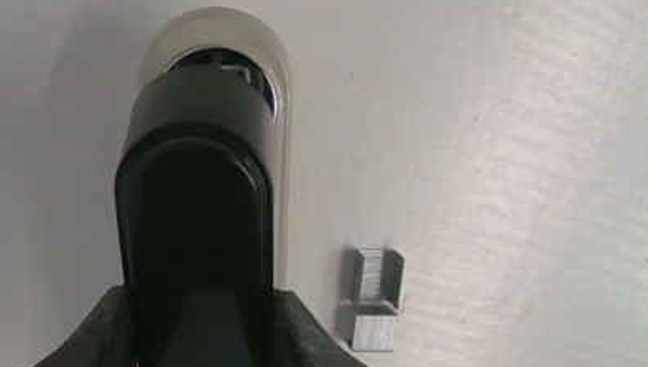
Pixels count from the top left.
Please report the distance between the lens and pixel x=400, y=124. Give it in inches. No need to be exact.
8

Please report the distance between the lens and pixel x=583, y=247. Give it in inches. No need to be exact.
9

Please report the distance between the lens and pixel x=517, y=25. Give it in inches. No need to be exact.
8

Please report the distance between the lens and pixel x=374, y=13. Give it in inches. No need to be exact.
8

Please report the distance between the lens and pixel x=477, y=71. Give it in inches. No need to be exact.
8

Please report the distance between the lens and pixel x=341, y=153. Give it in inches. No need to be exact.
8

